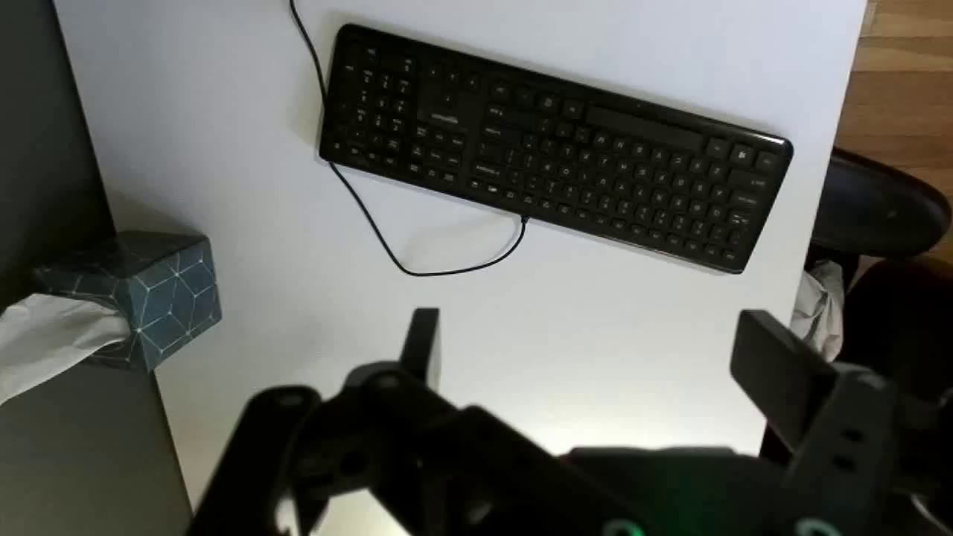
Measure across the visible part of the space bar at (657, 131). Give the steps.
Actual size: about 11.0 cm
Endpoints: (588, 113), (702, 144)
Size in the image = sqrt((702 - 588)^2 + (144 - 113)^2) = 118 px
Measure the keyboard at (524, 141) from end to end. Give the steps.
Actual size: about 44.9 cm
Endpoints: (328, 87), (769, 209)
Size in the image = sqrt((769 - 328)^2 + (209 - 87)^2) = 458 px
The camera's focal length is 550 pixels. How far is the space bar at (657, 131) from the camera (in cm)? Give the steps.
Distance = focal length * actual size / size in the image = 550 * 11.0 / 118 = 51.3 cm
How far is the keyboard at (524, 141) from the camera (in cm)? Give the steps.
Distance = focal length * actual size / size in the image = 550 * 44.9 / 458 = 53.9 cm
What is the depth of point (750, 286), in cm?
57.6
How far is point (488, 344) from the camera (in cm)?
65.6
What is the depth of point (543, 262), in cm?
60.3
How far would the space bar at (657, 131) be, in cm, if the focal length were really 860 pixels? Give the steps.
Distance = focal length * actual size / size in the image = 860 * 11.0 / 118 = 80.2 cm
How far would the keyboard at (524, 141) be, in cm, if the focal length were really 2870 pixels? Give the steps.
Distance = focal length * actual size / size in the image = 2870 * 44.9 / 458 = 281.4 cm
